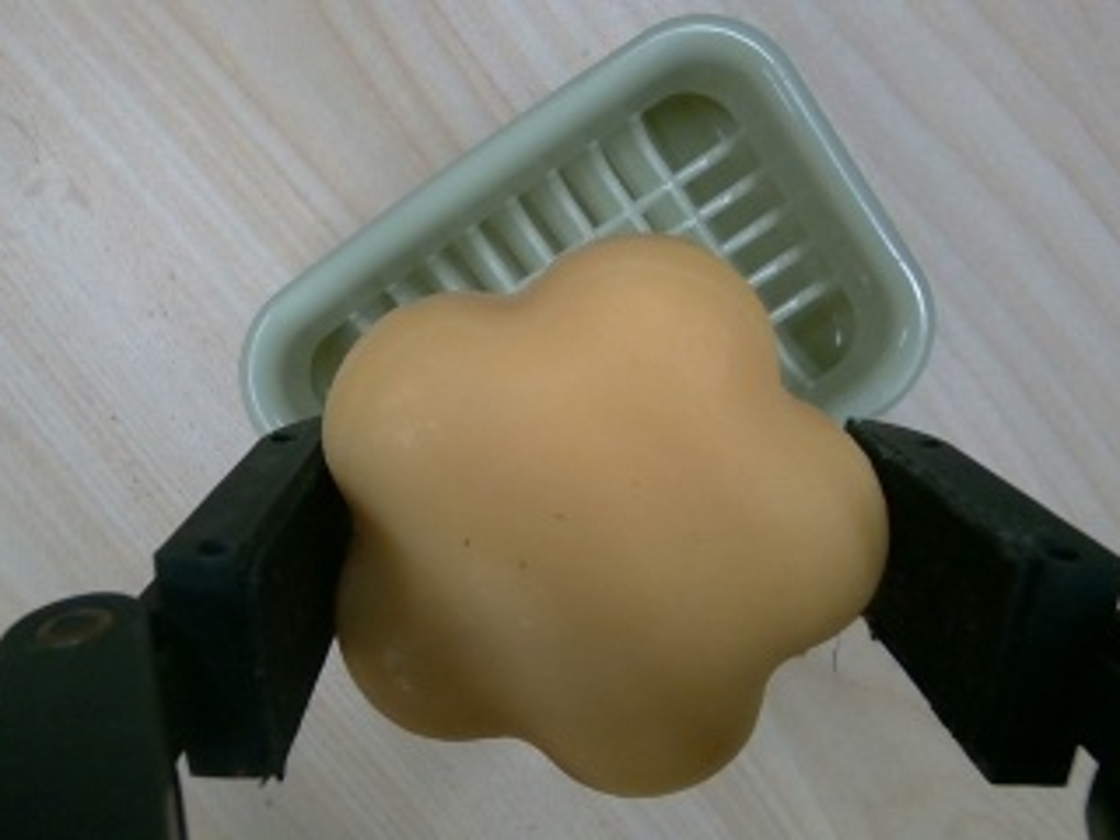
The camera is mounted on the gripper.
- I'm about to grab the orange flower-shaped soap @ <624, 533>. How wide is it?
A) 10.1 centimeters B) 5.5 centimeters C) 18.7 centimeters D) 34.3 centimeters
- B
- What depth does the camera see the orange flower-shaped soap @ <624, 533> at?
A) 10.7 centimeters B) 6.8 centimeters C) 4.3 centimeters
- B
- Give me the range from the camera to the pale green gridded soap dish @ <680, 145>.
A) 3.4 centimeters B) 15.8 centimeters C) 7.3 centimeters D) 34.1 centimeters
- B
